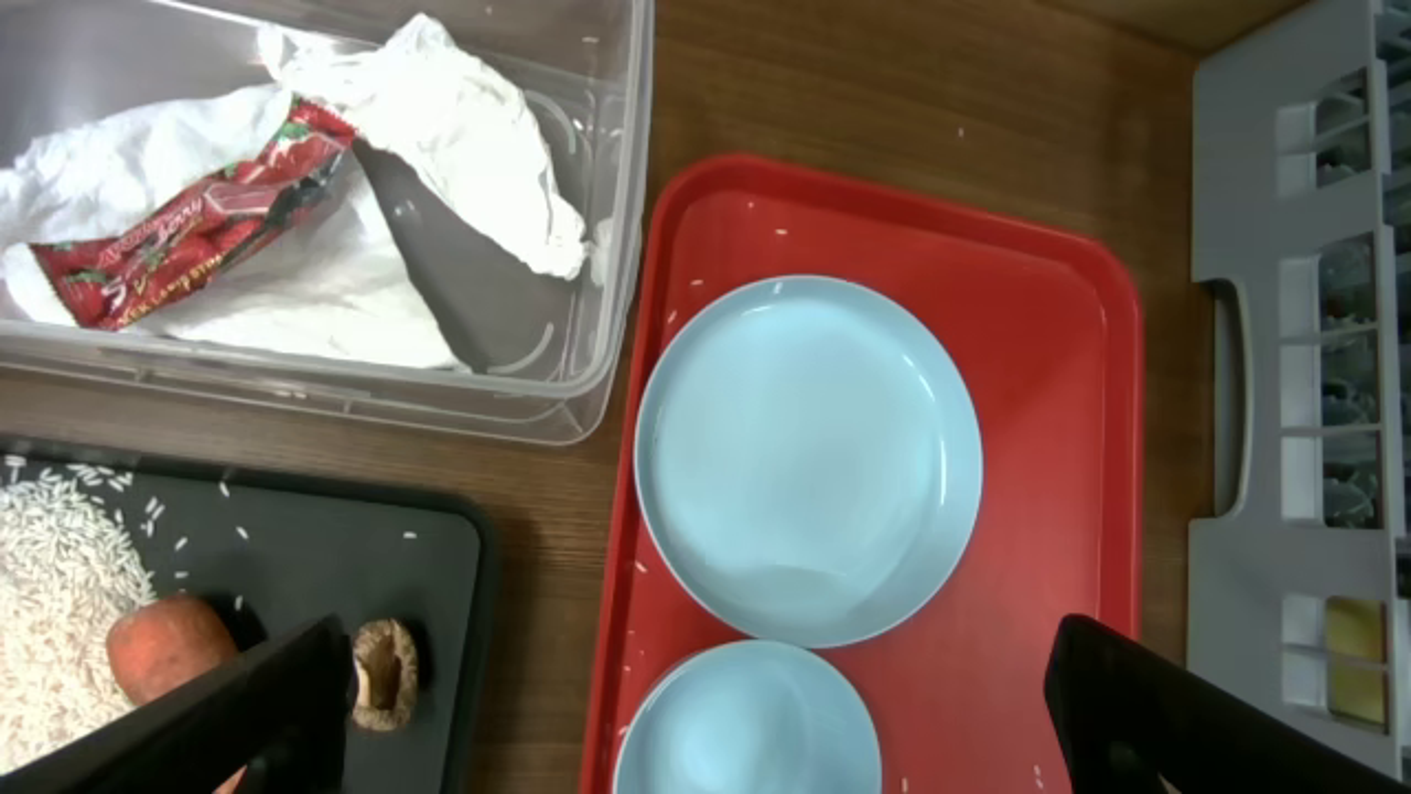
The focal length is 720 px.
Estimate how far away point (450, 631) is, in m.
0.323
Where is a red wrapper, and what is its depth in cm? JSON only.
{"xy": [128, 274], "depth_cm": 27.7}
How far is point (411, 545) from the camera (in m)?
0.324
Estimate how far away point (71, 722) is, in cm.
28.3
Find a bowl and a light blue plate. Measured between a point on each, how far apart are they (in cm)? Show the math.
Bowl: at (752, 724), depth ~ 34.2 cm
Light blue plate: at (810, 464), depth ~ 37.3 cm
Gap in the image plane ~ 12.6 cm
Depth gap = 37.3 - 34.2 = 3.1 cm
Total distance = sqrt(gap in the image plane**2 + depth gap**2) = sqrt(12.6**2 + 3.1**2) = 13.0 cm
